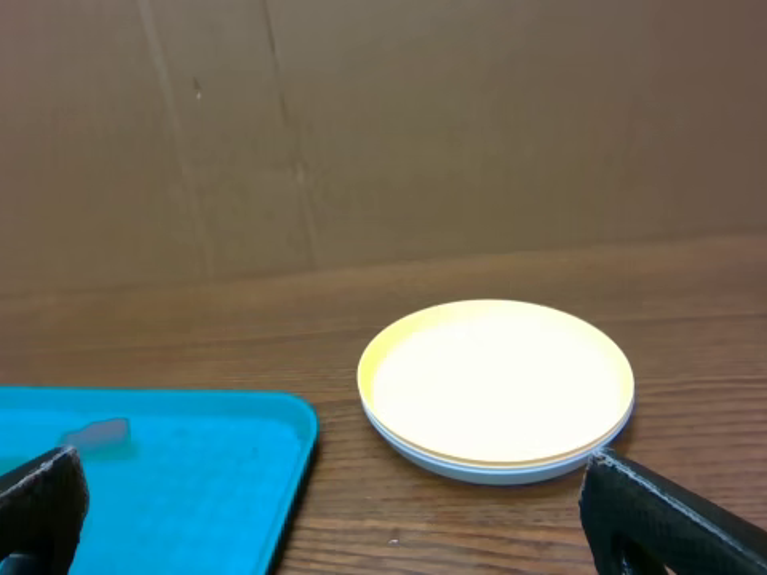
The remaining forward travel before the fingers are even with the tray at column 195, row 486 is 190 millimetres.
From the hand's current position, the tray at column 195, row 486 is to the left.
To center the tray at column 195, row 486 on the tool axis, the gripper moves 93 millimetres to the left and 199 millimetres down.
